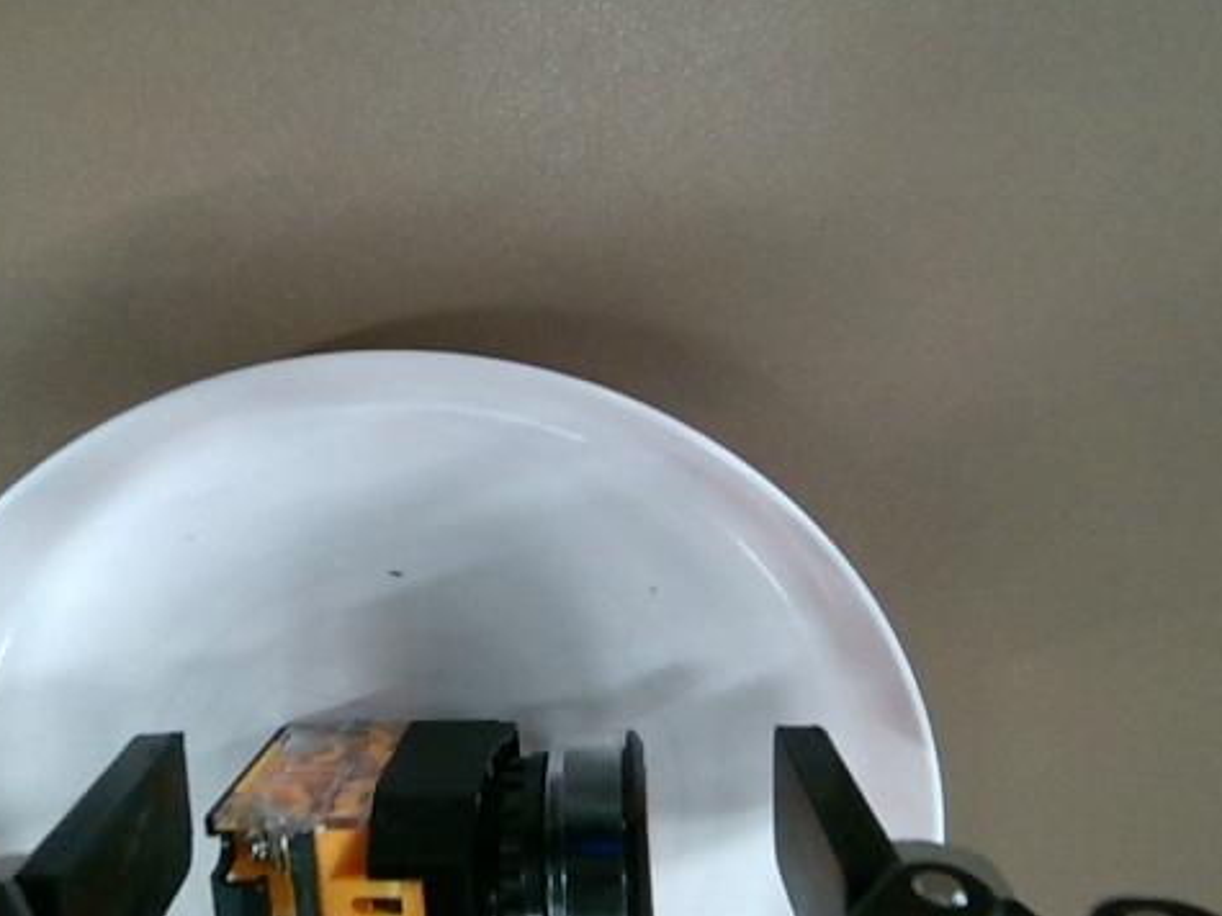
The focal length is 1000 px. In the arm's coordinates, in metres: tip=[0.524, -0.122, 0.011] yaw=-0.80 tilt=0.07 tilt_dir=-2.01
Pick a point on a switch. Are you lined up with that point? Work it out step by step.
Switch: at (438, 842)
Spot straight below the gripper: (480, 747)
Gap right in the image ≈ -0.006 m
Gap up in the image ≈ -0.006 m
Image right, in the arm's axes = (cos(yaw), sin(yaw)) = (cos(-0.80), sin(-0.80)) = (0.697, -0.717)
Image up, in the arm's axes = (-sin(yaw), cos(yaw)) = (0.717, 0.697)
Move = gap right × image right + gap up × image up = -0.006 × (0.697, -0.717) + (-0.006) × (0.717, 0.697) = (-0.008, 0.000) m
Target = tip + move = (0.524, -0.122) + (-0.008, 0.000) = (0.516, -0.122) m
Distance to move = √((-0.008)² + 0.000²) = 0.008 m
Lined up (within 0.02 m)? 0.008 < 0.02, so yes
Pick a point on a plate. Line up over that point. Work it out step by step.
Plate: at (387, 533)
Spot straight below the gripper: (480, 747)
Gap right in the image ≈ -0.017 m
Gap up in the image ≈ 0.032 m
Image right, in the arm's axes = (cos(yaw), sin(yaw)) = (cos(-0.80), sin(-0.80)) = (0.697, -0.717)
Image up, in the arm's axes = (-sin(yaw), cos(yaw)) = (0.717, 0.697)
Move = gap right × image right + gap up × image up = -0.017 × (0.697, -0.717) + 0.032 × (0.717, 0.697) = (0.011, 0.034) m
Target = tip + move = (0.524, -0.122) + (0.011, 0.034) = (0.535, -0.088) m
Distance to move = √(0.011² + 0.034²) = 0.036 m
Lined up before the move (within 0.02 m)? 0.036 ≥ 0.02, so no
